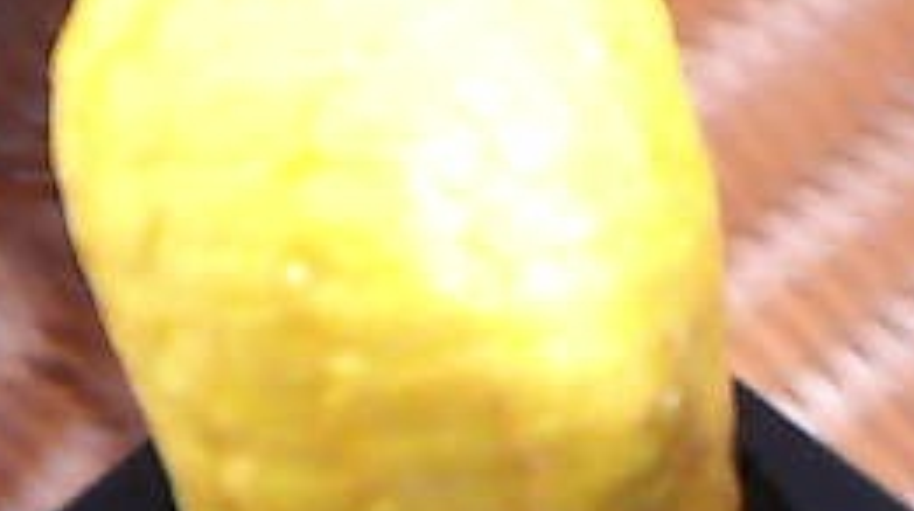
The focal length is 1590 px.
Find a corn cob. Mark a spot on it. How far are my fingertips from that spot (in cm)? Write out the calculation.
Where the fingertips would meet: at (480, 428), depth ≈ 13.3 cm
Corn cob: at (390, 320), depth ≈ 9.6 cm
Ahead = object depth - fingertip depth = 9.6 - 13.3 = -3.7 cm
Right of the fingertips ≈ -0.5 cm
Down from the fingertips ≈ -1.4 cm
Total distance = sqrt(ahead^2 + right^2 + down^2) = sqrt((-3.7)^2 + (-0.5)^2 + (-1.4)^2) = 4.0 cm
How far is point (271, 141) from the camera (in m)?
0.09
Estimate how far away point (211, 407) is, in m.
0.10
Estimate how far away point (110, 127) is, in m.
0.10
